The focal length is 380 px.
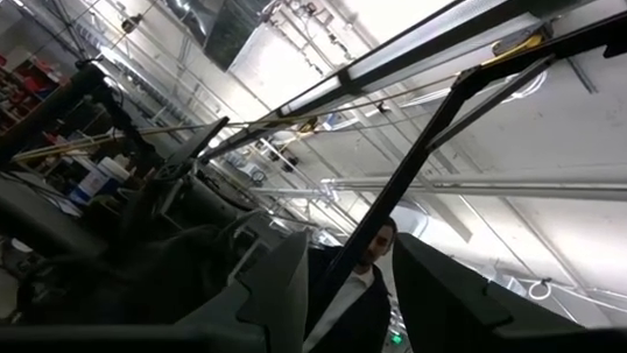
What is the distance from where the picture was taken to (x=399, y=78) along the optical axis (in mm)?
1952

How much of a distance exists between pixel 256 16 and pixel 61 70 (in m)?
3.996

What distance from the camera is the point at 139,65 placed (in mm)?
5840

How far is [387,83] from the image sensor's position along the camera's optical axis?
6.765ft

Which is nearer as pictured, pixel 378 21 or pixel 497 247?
pixel 378 21

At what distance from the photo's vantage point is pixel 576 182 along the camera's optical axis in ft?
9.152

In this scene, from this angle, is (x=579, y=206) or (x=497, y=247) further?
(x=497, y=247)

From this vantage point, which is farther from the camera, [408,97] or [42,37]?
[42,37]

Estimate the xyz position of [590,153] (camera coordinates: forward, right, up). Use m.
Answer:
(2.527, 1.885, 0.159)

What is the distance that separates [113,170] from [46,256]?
0.640 meters

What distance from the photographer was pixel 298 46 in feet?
11.626

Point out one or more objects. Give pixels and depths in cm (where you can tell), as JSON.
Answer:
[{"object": "ceiling", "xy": [472, 139], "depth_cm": 321.8}, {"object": "person", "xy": [363, 274]}]

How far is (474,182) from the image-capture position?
3541mm

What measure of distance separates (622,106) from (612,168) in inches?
21.39

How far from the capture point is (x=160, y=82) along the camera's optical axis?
6.006m

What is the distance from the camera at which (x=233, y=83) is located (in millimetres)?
4975

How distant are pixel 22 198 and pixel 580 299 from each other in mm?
4829

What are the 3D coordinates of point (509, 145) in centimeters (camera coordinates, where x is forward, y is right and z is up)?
(297.4, 156.1, 25.0)
